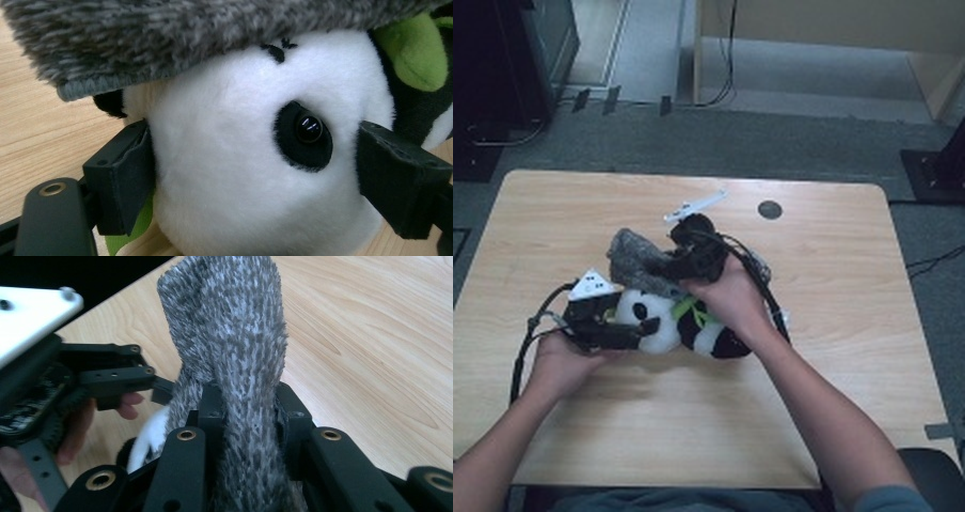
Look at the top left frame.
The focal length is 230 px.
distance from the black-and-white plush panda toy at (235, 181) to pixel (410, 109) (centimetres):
6.8
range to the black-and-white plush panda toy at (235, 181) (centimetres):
7.4
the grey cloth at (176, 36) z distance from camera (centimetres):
7.1
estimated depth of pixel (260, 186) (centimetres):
7.4
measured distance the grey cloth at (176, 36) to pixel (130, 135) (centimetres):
3.6
